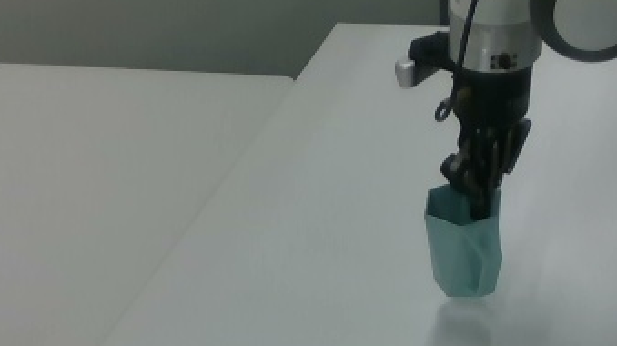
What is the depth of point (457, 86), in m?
1.070
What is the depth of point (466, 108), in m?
1.071
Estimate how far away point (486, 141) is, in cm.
109.8
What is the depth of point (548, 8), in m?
0.893
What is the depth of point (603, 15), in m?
0.875
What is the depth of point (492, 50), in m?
1.012
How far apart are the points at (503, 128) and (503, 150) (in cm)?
2.4
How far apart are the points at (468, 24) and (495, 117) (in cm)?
9.9
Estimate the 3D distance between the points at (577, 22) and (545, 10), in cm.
3.0
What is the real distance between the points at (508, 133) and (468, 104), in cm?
6.7
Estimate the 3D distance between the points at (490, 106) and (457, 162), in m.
0.063
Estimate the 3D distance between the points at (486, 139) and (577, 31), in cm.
21.7
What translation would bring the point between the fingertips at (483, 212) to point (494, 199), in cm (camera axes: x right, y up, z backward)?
0.9, 1.2, 1.5
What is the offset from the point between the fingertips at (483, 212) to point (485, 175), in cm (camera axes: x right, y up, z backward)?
-0.8, 3.2, 5.4
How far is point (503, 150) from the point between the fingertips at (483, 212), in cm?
8.0
